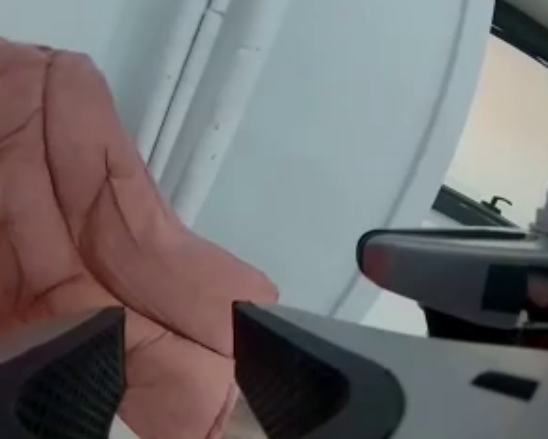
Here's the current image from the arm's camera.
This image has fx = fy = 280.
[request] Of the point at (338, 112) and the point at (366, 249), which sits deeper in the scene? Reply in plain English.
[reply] Depth comparison of the point at (338, 112) and the point at (366, 249): the farther is the point at (338, 112).
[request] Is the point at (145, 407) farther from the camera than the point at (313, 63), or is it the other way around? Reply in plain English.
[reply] Of the point at (145, 407) and the point at (313, 63), the more remote from the camera is the point at (313, 63).
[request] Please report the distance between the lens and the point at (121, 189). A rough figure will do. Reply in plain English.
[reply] The point at (121, 189) is at a depth of 49 cm.
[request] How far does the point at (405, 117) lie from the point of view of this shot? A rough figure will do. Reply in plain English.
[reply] Relative to the camera, the point at (405, 117) sits at a depth of 80 cm.
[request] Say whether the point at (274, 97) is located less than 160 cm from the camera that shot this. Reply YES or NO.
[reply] YES
